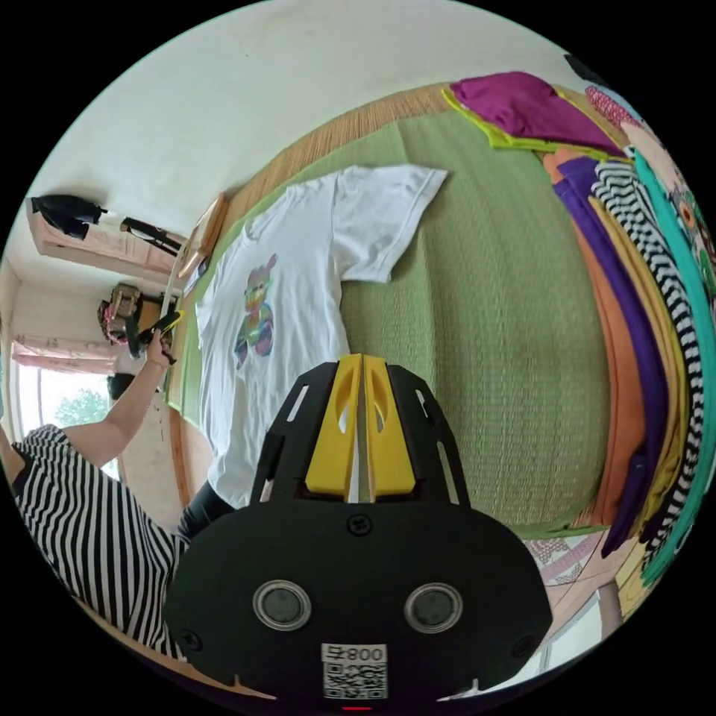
**Question:** What's the distance from my viewpoint to the point at <447, 214>, in centimeters? Round it.
**Answer:** About 23 cm from the camera.

**Question:** Figure out whether the point at <522, 457> or the point at <202, 239> is nearer the camera.
**Answer:** The point at <522, 457> is closest.

**Question:** The point at <258, 346> is how far from the camera, in centimeters? Round it.
**Answer:** Roughly 39 cm from the viewpoint.

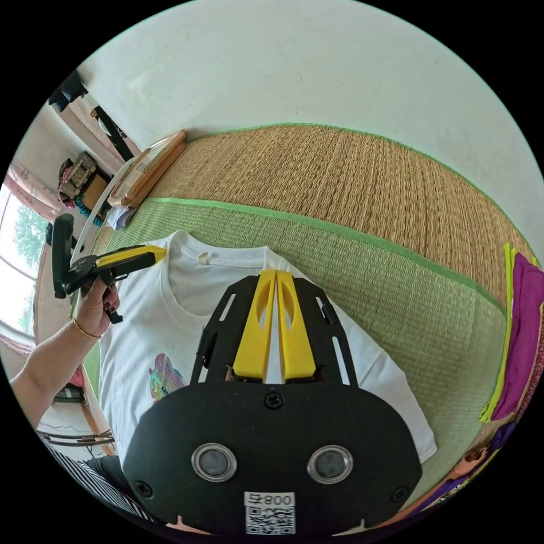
**Question:** What's the distance from my viewpoint to the point at <211, 291>, in centimeters? Round it.
**Answer:** About 21 cm from the camera.

**Question:** Figure out whether the point at <209, 139> or the point at <406, 295> is nearer the camera.
**Answer:** The point at <406, 295> is closest.

**Question:** The point at <374, 182> is how far from the camera, in centimeters? Round it.
**Answer:** Roughly 20 cm from the viewpoint.

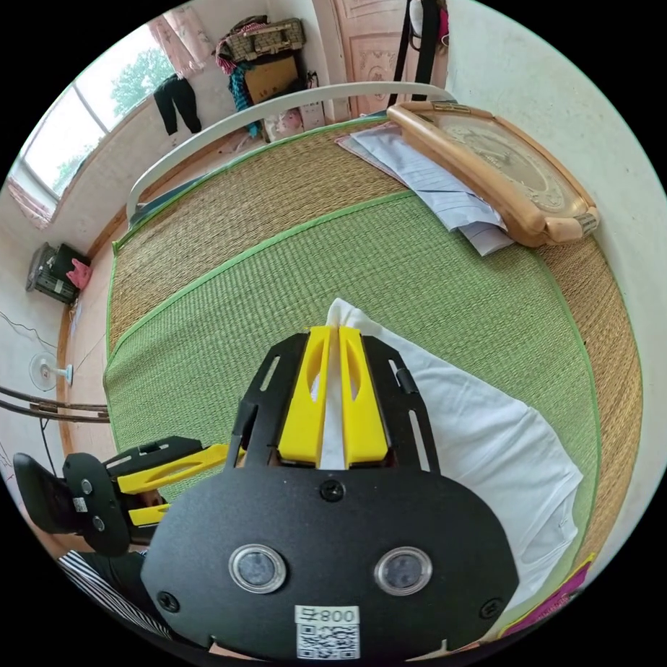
**Question:** What's the distance from my viewpoint to the point at <372, 208>, in centimeters? Round it.
**Answer:** About 22 cm from the camera.

**Question:** Figure out whether the point at <396, 186> or the point at <463, 195> is nearer the camera.
**Answer:** The point at <463, 195> is closest.

**Question:** The point at <202, 225> is how far from the camera, in centimeters? Round it.
**Answer:** Roughly 26 cm from the viewpoint.

